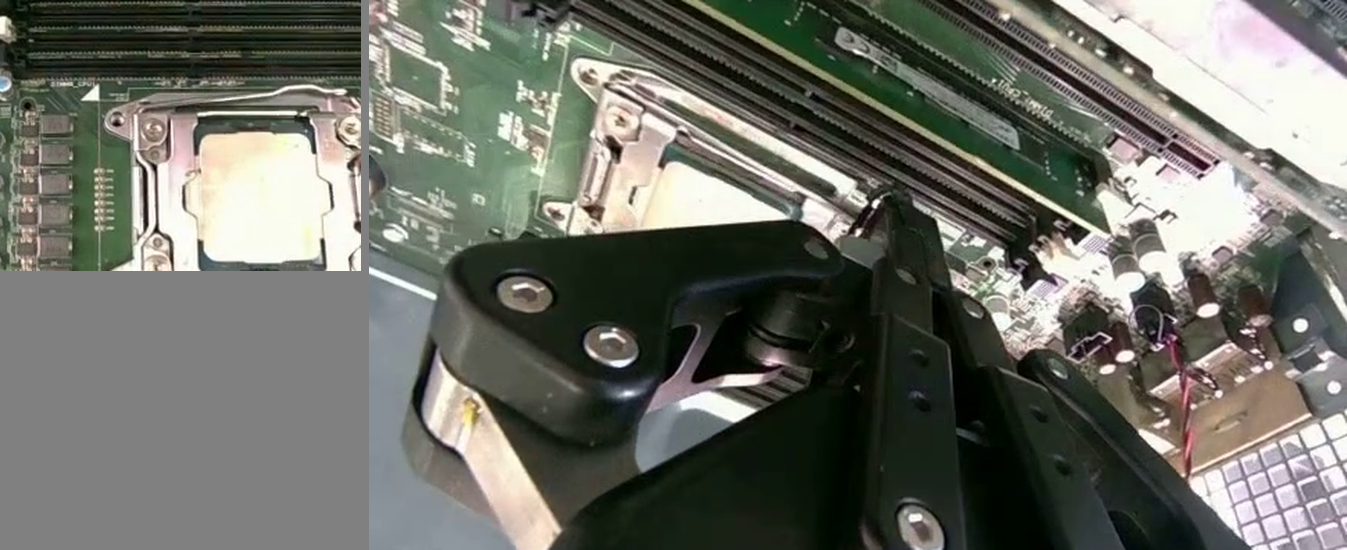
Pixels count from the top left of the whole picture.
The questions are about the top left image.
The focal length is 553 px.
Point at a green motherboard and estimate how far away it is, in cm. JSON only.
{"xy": [251, 84], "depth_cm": 20.2}
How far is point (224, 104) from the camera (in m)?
0.20
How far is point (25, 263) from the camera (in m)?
0.19
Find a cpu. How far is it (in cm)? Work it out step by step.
Position in the image: (254, 196)
Endpoints: (197, 197), (331, 197)
Apparent span = 331 − 197 = 134 px
Physical span ≈ 4.6 cm
Distance from the camera = focal length × physical span / apparent span = 553 × 4.6 / 134 = 19.0 cm
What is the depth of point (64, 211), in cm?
18.5
